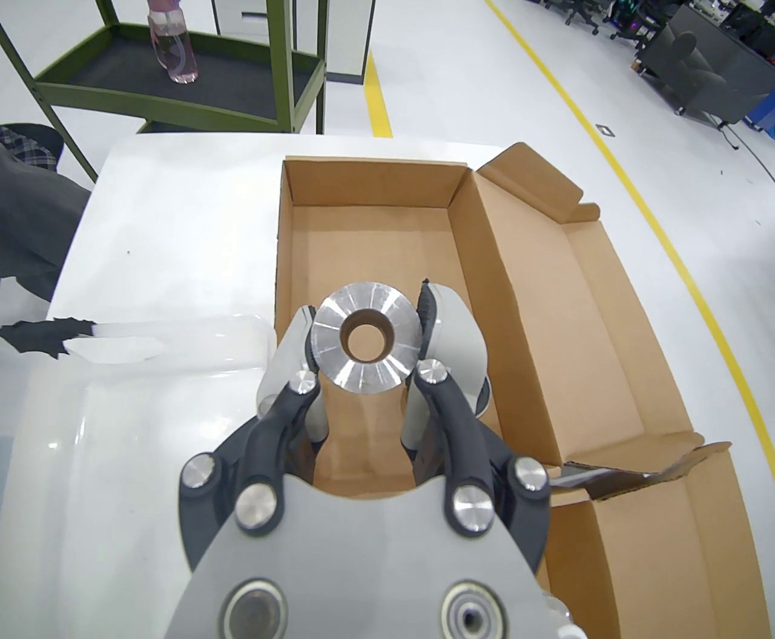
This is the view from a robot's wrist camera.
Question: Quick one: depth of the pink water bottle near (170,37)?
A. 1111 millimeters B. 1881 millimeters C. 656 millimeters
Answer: C

